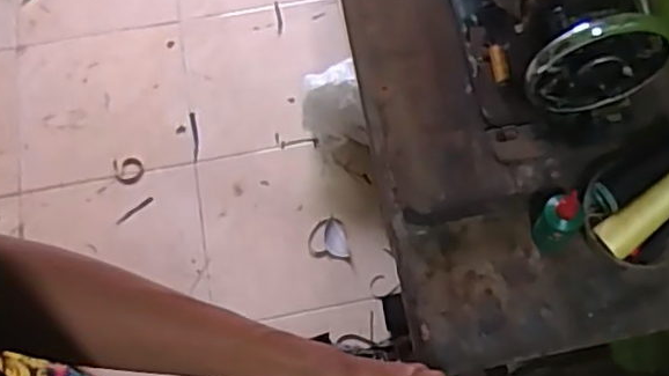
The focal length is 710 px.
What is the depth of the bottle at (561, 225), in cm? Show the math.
Edge pixels: (533, 240), (580, 200)
Real size ≈ 6.7 cm
Size in the image = √((580 − 533)² + (240 − 200)²) = 62 px
Depth = focal length × real size / size in the image = 710 × 6.7 / 62 = 76.7 cm
